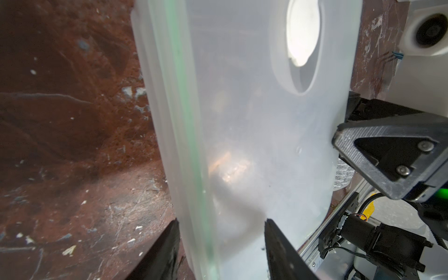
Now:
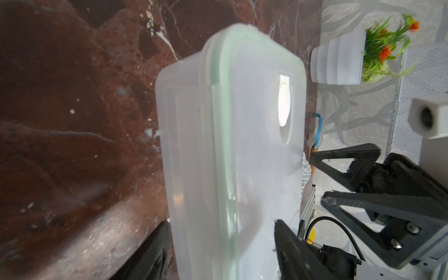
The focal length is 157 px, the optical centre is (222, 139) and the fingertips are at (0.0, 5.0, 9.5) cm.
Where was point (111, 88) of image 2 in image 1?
[69, 42]
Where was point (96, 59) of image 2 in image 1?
[42, 6]
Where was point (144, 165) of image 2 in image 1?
[129, 127]
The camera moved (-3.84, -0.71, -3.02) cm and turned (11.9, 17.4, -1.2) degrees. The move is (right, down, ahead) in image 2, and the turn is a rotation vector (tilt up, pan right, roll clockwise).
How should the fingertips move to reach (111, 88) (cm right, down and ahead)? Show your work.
In image 1: (69, 42)
Lens distortion: small
With the camera's turn undone = (69, 42) rotated by (-11.9, -17.4, 1.2) degrees = (-29, 47)
Shift in x = -29 - 111 = -140 px
Pixels from centre = -29 - 222 = -251 px
Depth = (focal length * move right - pixels from centre * move ahead) / shift = (157 * (-3.84) - (-251) * (-3.02)) / (-140) = (-602.88 - 758.02) / (-140) = -1360.9 / (-140) = 9.7 cm
Right of the camera ~ -6.9 cm
Down from the camera ~ -3.0 cm
Offset = (right, down, depth) - fingertips = (-6.9, -3.0, 9.7) - (0.0, 5.0, 9.5) = (-6.9, -8.0, 0.2) cm
Is that point where the fingertips would close? no
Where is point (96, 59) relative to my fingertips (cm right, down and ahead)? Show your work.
In image 1: (42, 6)
Lens distortion: small
With the camera's turn undone = (42, 6) rotated by (-11.9, -17.4, 1.2) degrees = (-64, -1)
Shift in x = -64 - 96 = -160 px
Pixels from centre = -64 - 222 = -286 px
Depth = (focal length * move right - pixels from centre * move ahead) / shift = (157 * (-3.84) - (-286) * (-3.02)) / (-160) = (-602.88 - 863.72) / (-160) = -1466.6 / (-160) = 9.2 cm
Right of the camera ~ -7.4 cm
Down from the camera ~ -4.4 cm
Offset = (right, down, depth) - fingertips = (-7.4, -4.4, 9.2) - (0.0, 5.0, 9.5) = (-7.4, -9.4, -0.3) cm
Is that point where the fingertips would close? no
